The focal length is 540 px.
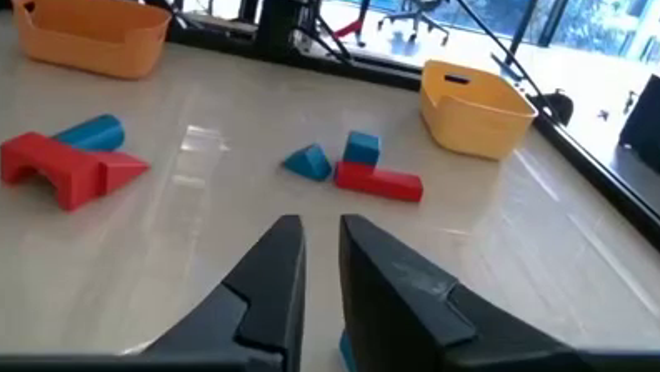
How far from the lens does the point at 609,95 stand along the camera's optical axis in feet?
13.41

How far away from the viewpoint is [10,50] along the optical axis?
0.54 metres

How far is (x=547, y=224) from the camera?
0.51m

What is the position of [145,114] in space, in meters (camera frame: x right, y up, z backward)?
(-0.174, 0.068, -0.493)

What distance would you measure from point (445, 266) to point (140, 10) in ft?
1.43

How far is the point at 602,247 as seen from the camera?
19.31 inches

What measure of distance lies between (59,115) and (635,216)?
548 mm

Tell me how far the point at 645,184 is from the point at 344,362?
335.3 cm

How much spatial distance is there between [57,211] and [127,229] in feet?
0.16

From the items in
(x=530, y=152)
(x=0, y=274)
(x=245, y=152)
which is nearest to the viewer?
(x=0, y=274)

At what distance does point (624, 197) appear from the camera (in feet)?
1.87

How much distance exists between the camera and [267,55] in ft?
2.33

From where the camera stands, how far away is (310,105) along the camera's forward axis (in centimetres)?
61.5

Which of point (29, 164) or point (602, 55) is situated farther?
point (602, 55)

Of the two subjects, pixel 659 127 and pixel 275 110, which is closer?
pixel 275 110

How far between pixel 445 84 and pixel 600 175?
203 millimetres

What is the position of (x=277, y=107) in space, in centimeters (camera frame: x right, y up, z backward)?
(-5.9, 8.6, -58.7)

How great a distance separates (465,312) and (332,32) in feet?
2.33

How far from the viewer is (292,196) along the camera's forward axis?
1.432 feet

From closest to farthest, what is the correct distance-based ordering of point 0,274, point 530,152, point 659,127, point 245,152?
point 0,274, point 245,152, point 530,152, point 659,127

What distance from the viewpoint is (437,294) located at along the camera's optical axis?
2.94 inches

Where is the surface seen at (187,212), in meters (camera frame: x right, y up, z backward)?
(-0.102, -0.019, -0.380)

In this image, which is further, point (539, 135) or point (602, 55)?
point (602, 55)
